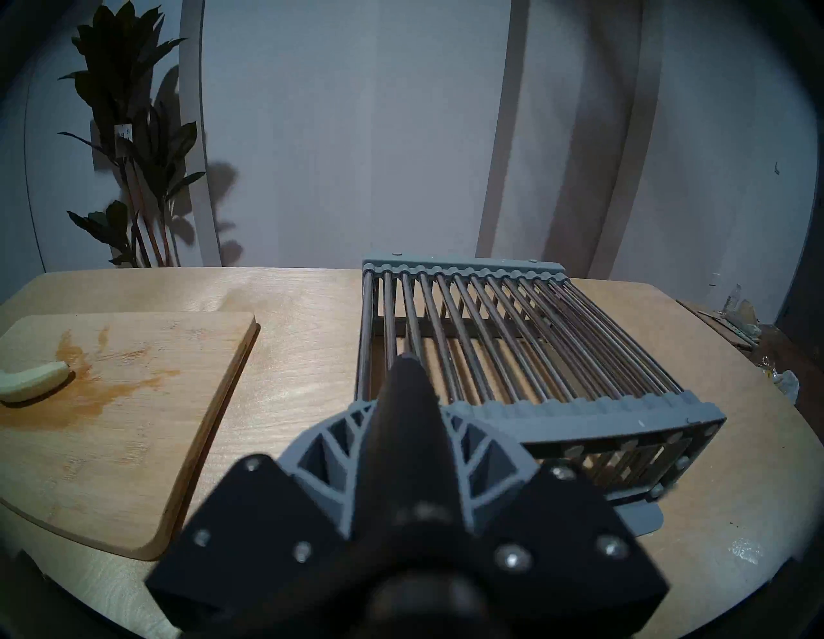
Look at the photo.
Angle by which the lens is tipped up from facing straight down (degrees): 59°
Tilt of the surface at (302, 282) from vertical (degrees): 90°
